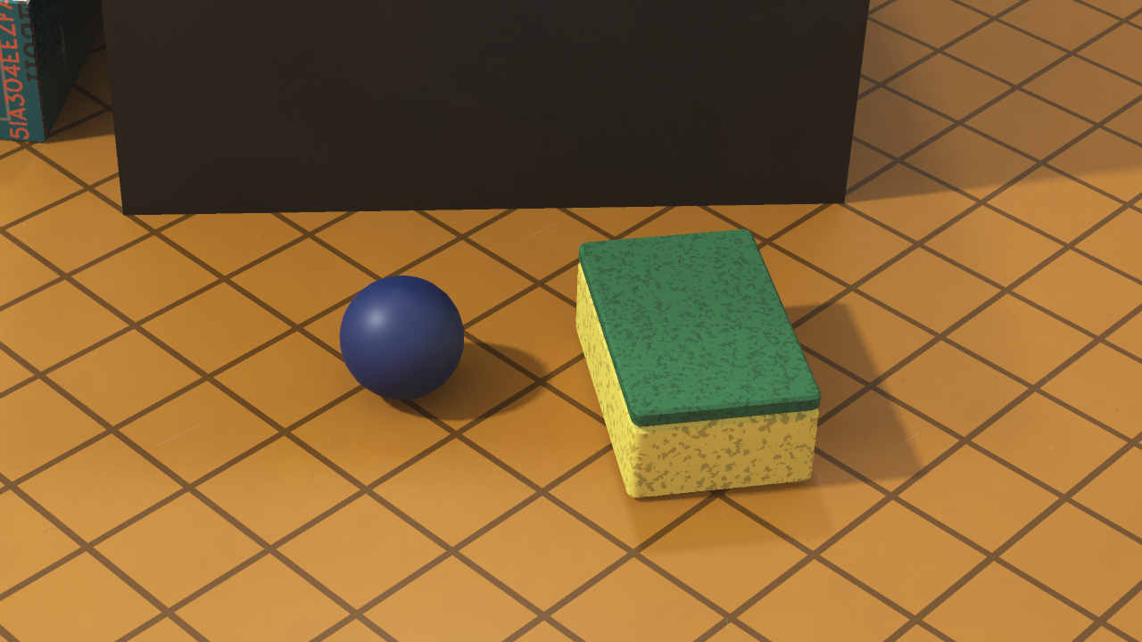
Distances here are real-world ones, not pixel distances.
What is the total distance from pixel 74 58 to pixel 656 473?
320 millimetres

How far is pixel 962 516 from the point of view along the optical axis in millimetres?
711

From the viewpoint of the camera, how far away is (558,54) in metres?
0.798

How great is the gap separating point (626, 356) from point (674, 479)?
0.133ft

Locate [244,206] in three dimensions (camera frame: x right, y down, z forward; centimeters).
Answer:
(-11.6, -4.1, 82.6)

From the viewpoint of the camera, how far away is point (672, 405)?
693 mm

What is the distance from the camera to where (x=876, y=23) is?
95.1 cm

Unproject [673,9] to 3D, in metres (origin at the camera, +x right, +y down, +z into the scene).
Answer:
(0.035, -0.106, 0.791)

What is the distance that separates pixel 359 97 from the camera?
80.2 centimetres

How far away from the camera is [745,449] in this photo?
0.706m

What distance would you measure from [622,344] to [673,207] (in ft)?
0.441

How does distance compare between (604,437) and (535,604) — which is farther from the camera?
(604,437)

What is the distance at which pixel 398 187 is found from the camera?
0.826 meters

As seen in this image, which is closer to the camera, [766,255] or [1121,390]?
[1121,390]

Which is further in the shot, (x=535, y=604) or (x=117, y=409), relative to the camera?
(x=117, y=409)

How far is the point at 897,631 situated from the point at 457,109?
0.253 meters

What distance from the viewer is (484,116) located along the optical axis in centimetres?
81.1
